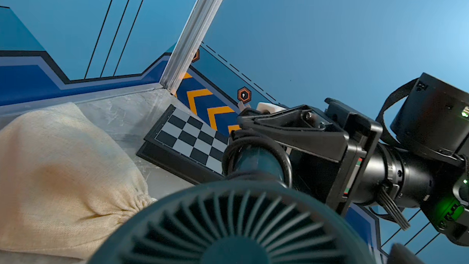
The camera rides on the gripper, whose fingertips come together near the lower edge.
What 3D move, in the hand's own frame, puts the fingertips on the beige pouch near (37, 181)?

left by 24.2 centimetres, down by 9.6 centimetres, forward by 15.1 centimetres

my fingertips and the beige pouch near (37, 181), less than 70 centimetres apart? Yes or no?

yes

